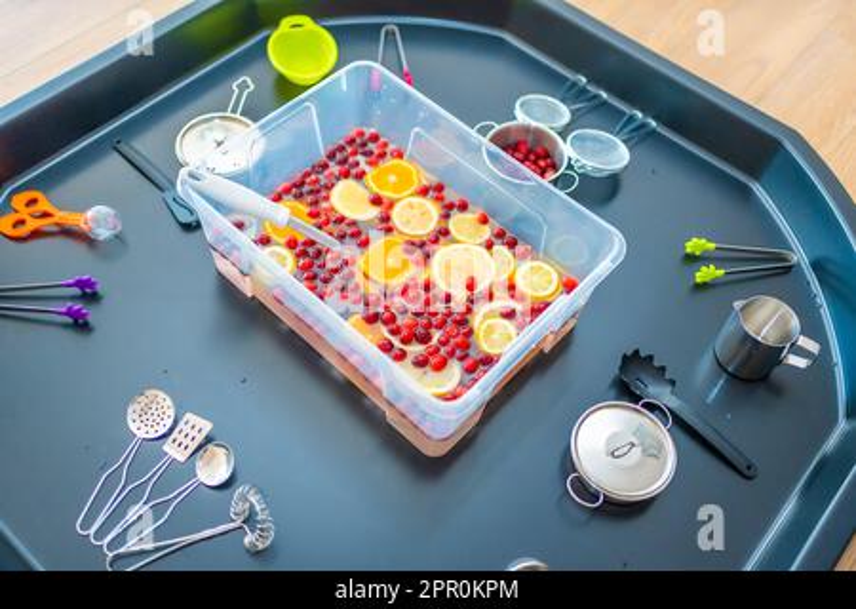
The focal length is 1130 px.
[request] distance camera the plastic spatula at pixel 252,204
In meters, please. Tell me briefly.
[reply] The range from the camera to the plastic spatula at pixel 252,204 is 1.21 m.
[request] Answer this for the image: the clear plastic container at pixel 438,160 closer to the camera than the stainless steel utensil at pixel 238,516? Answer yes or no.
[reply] no
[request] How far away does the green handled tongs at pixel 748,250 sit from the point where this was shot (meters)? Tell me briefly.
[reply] The z-distance from the camera to the green handled tongs at pixel 748,250 is 1.33 m.
